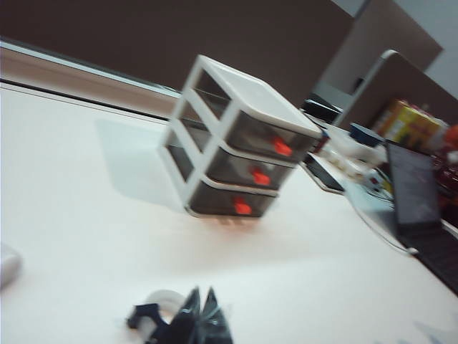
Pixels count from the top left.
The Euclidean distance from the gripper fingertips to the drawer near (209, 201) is 32 cm.
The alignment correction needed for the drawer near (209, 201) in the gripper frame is 3 cm to the left and 15 cm down.
